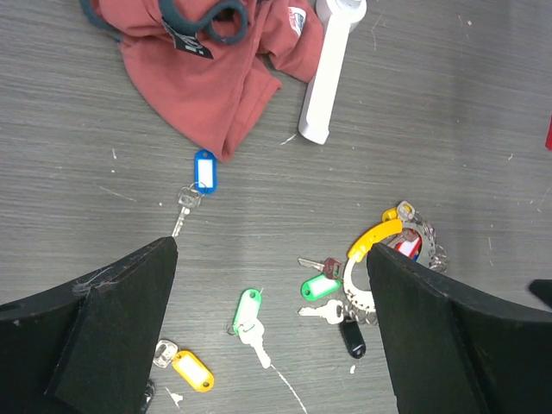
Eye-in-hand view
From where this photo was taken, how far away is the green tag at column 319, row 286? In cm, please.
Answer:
37.4cm or so.
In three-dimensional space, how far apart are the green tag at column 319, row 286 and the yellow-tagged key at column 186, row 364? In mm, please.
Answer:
Around 157mm.
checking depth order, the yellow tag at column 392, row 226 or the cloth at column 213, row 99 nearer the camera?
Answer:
That would be the cloth.
